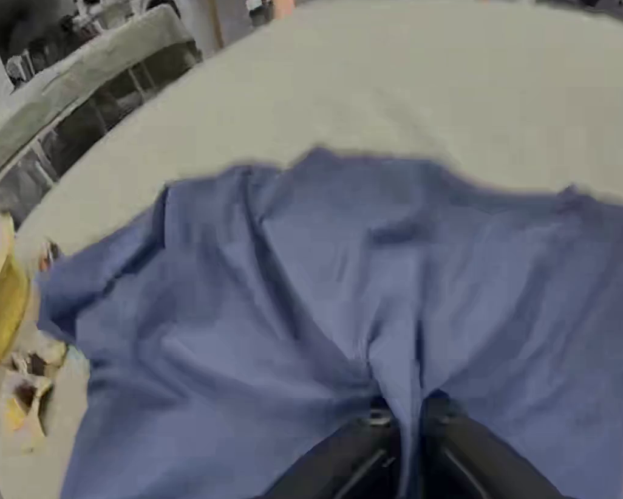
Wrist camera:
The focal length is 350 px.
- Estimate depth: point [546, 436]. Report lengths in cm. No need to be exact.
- 10 cm
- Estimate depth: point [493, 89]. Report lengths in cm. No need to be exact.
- 32 cm
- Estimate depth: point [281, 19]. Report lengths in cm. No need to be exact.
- 79 cm
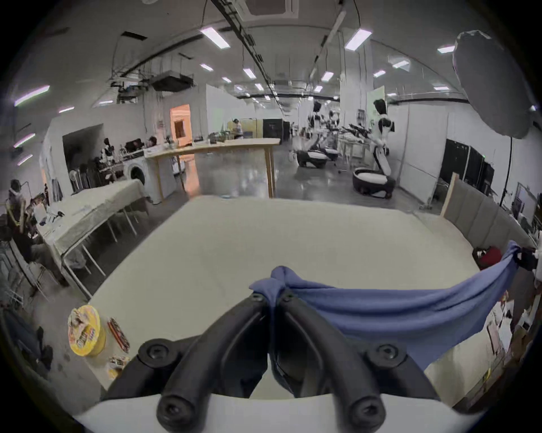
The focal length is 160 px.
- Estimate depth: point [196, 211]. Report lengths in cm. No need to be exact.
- 89 cm
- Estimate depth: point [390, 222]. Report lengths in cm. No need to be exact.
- 77 cm
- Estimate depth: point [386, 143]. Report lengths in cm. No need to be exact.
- 175 cm
